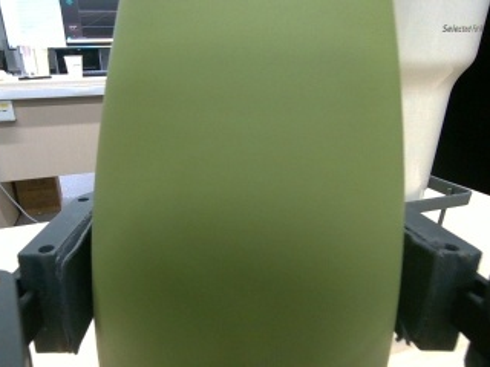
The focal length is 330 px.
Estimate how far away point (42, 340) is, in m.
0.071
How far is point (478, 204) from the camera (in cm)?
48.3
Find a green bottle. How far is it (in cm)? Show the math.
Location: (248, 227)
Endpoints: (97, 183), (401, 183)
Span in pixels = 401 - 97 = 304 px
True span ≈ 5.7 cm
Distance from the camera = focal length × true span / span in pixels = 330 × 5.7 / 304 = 6.2 cm
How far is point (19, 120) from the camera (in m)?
1.366
